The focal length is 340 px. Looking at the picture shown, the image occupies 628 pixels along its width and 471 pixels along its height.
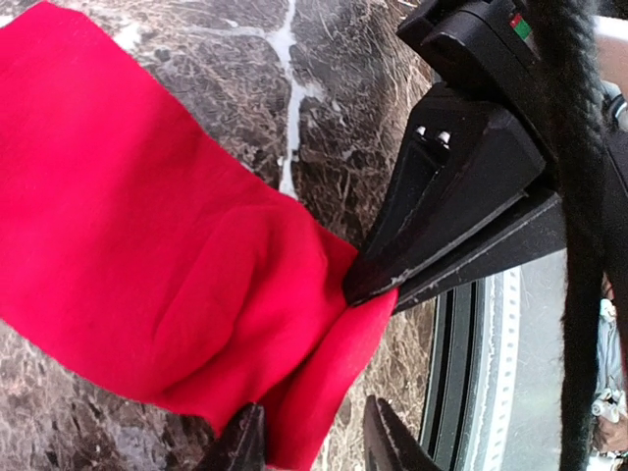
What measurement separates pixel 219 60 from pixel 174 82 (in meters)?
0.02

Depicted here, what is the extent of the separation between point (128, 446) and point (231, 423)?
0.03 meters

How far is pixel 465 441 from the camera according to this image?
166 millimetres

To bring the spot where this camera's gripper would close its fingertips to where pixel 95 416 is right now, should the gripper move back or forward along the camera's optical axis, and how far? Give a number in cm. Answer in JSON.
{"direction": "back", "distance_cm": 2.2}

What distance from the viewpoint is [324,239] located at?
118mm

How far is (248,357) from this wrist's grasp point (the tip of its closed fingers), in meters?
0.03

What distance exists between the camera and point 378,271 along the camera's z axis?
10.4 centimetres

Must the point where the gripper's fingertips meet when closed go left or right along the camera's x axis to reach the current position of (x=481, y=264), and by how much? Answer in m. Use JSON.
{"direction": "right", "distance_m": 0.050}

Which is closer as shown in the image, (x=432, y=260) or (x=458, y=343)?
(x=432, y=260)

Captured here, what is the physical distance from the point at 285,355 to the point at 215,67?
0.330 ft

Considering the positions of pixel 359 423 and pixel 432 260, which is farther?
pixel 359 423

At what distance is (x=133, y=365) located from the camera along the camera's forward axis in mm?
73

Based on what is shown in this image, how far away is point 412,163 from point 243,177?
0.197 ft

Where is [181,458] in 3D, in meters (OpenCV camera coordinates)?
(-0.037, 0.065, 0.080)

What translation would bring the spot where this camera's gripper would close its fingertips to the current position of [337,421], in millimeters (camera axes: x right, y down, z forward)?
(10, 18, 25)

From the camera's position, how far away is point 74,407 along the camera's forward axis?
6.6 centimetres

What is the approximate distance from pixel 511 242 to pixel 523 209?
1.1cm

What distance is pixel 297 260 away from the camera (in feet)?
0.34

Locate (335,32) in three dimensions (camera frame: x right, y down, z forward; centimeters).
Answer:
(1.5, -10.5, 15.2)

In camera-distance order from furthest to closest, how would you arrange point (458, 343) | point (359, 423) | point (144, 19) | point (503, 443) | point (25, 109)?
point (503, 443)
point (458, 343)
point (359, 423)
point (144, 19)
point (25, 109)

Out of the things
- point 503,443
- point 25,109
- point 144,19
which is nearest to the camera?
point 25,109

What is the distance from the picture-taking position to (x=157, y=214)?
3.36 inches

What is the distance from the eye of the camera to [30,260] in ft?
0.21

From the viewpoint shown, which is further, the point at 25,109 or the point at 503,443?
the point at 503,443

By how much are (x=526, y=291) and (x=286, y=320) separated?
24.2cm

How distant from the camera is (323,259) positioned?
4.42 inches

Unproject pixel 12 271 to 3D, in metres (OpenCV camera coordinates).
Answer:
(-0.072, 0.008, 0.060)
